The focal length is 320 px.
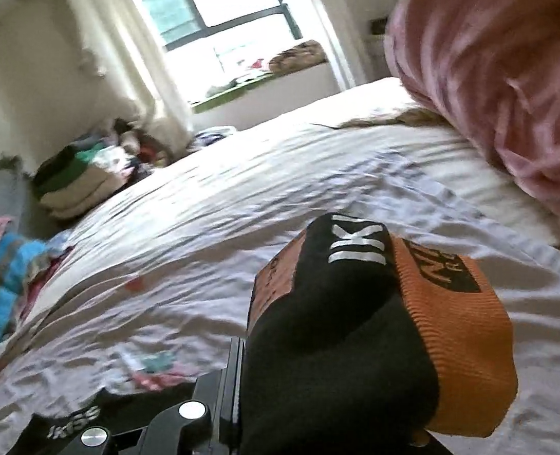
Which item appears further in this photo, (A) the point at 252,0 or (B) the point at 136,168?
(A) the point at 252,0

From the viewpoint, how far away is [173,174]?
1.321 meters

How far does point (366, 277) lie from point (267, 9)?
3.709 m

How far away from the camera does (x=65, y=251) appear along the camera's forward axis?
998mm

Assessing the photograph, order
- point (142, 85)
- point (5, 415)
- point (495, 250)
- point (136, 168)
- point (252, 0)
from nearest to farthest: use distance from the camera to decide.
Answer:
point (495, 250), point (5, 415), point (136, 168), point (142, 85), point (252, 0)

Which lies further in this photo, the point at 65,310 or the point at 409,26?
the point at 65,310

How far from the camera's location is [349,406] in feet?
0.189

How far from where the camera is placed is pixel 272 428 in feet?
0.197

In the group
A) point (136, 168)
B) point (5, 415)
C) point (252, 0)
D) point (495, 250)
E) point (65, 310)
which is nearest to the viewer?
point (495, 250)

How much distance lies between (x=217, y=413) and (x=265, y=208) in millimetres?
534

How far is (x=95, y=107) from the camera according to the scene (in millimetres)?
2204

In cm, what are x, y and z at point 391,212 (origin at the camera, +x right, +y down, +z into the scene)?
(15.9, -2.5, 43.3)

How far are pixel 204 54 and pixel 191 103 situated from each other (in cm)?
85.6

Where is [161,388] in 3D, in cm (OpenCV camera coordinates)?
(-13.4, 18.1, 30.7)

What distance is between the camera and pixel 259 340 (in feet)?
0.272

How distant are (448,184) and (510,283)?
246mm

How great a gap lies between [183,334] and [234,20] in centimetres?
348.2

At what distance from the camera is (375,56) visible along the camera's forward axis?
2525 mm

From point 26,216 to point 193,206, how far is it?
3.886ft

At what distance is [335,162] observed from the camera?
69.6cm

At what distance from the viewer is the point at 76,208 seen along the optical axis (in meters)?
1.543

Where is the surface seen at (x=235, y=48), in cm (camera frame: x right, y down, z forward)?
(-43.1, -195.4, 300.0)
